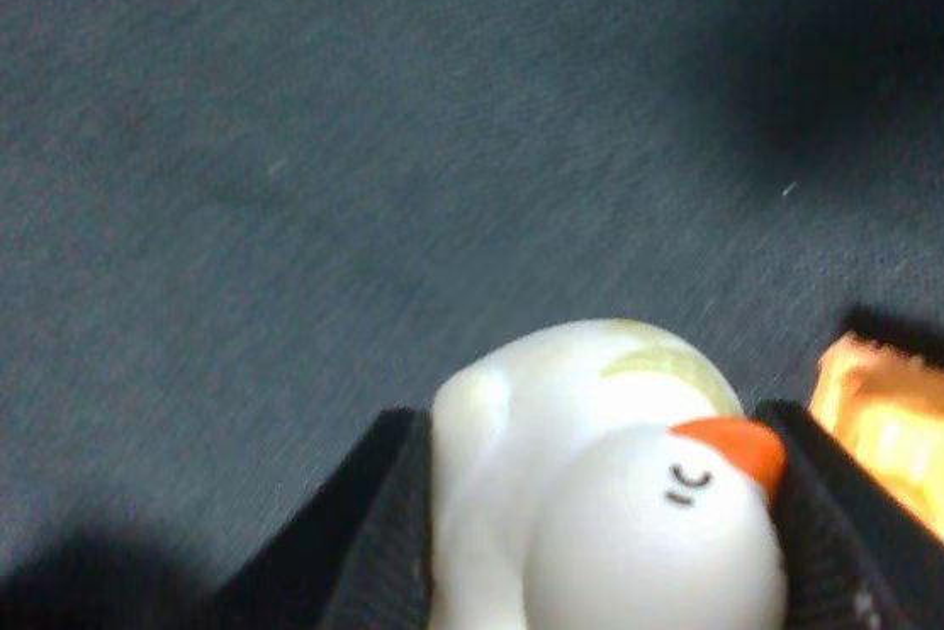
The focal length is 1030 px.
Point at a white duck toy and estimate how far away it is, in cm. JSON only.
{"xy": [605, 476], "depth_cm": 10.0}
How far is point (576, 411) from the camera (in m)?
0.107
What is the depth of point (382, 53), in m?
0.236
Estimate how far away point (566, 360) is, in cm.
11.3
